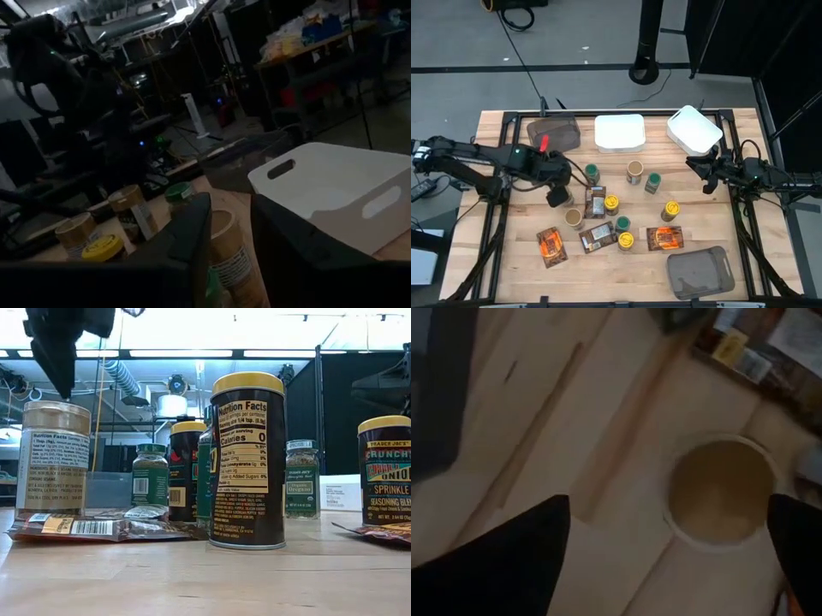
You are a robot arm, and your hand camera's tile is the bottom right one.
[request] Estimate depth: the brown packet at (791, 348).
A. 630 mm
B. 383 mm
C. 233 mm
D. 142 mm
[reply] C
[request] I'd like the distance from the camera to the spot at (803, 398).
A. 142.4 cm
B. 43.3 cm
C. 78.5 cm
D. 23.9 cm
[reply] D
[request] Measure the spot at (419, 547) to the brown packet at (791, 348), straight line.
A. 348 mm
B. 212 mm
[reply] A
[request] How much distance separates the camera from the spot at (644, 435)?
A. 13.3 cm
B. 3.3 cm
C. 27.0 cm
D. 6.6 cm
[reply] C
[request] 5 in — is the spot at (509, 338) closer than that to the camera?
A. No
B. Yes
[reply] A
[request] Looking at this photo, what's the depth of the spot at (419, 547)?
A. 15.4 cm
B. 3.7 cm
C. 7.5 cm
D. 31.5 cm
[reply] D
